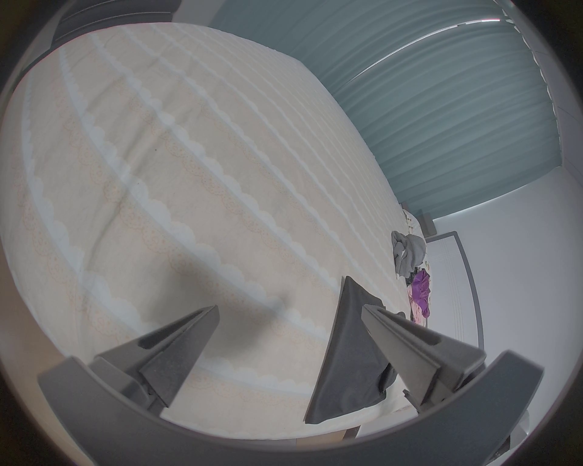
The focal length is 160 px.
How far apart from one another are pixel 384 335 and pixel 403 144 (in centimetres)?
165.4

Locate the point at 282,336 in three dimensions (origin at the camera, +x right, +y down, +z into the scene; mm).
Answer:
(-9, 111, 152)

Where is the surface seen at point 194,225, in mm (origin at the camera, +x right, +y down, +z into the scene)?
(-86, -7, 126)

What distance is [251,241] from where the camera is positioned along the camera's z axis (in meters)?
0.16

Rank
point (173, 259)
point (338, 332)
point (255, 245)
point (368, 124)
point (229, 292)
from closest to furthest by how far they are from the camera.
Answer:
point (173, 259) → point (229, 292) → point (255, 245) → point (338, 332) → point (368, 124)

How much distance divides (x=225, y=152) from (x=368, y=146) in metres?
1.53

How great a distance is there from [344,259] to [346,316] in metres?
0.10

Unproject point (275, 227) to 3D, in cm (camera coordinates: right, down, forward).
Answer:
(-1.9, -0.8, 19.0)

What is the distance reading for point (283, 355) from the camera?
0.14 metres

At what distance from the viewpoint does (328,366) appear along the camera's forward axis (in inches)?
6.70

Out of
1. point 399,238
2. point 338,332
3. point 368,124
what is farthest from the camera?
point 368,124

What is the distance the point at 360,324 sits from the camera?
0.764 ft

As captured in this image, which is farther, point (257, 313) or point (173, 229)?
point (257, 313)

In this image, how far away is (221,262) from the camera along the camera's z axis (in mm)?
135

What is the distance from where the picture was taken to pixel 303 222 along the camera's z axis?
22.8cm

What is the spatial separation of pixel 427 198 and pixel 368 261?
168.6 cm

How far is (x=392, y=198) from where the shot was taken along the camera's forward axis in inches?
38.20

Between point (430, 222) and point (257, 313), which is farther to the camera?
point (430, 222)

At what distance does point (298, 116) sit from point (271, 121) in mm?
125

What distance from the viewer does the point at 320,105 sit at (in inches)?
20.75

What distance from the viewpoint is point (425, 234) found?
1.34 metres

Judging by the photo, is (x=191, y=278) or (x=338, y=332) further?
(x=338, y=332)

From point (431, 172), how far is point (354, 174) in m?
1.39
